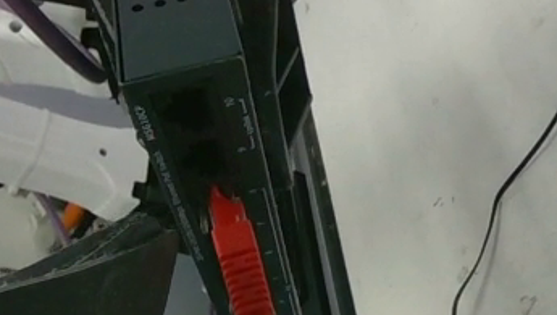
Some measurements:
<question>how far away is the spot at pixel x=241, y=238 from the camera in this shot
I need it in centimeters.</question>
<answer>16.6 cm</answer>
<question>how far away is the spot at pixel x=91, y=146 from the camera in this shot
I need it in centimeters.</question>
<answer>56.6 cm</answer>
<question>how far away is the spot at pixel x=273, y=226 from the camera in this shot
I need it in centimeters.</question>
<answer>19.3 cm</answer>
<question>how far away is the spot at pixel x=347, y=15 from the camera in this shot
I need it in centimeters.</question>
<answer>68.7 cm</answer>
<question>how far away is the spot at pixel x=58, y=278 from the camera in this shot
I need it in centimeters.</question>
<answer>10.8 cm</answer>
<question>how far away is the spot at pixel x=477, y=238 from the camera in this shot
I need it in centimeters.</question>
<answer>45.5 cm</answer>
